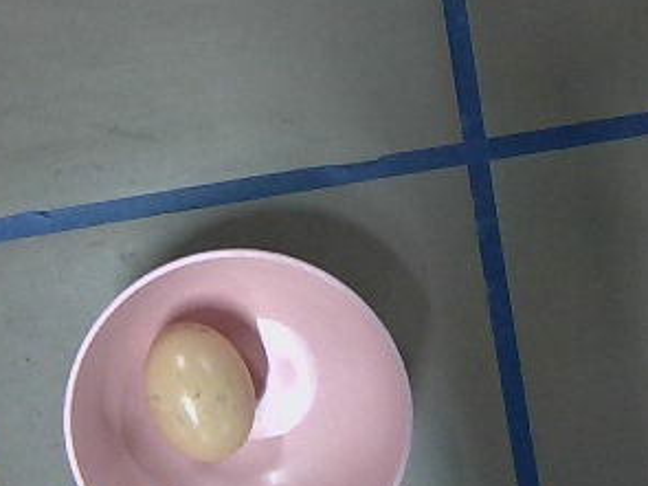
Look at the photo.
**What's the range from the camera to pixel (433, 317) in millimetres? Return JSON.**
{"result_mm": 453}

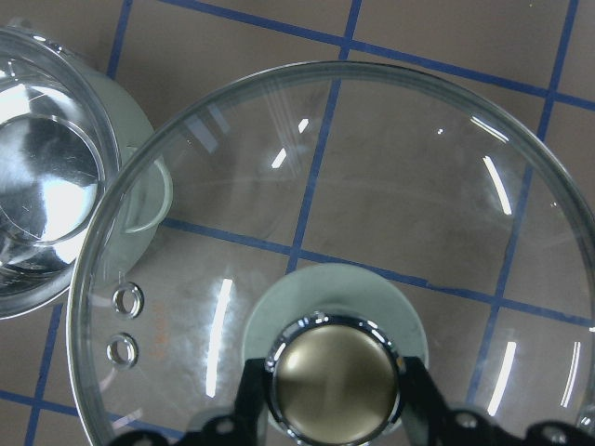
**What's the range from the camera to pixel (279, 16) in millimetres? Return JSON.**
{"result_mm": 468}

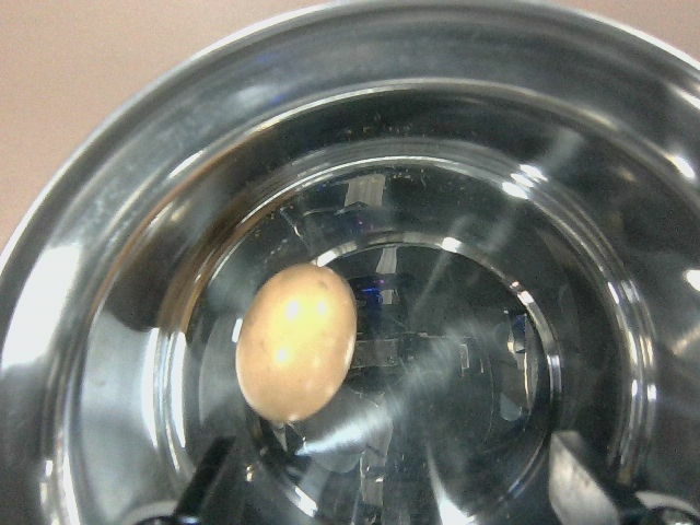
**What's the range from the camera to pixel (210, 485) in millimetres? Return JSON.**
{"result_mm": 118}

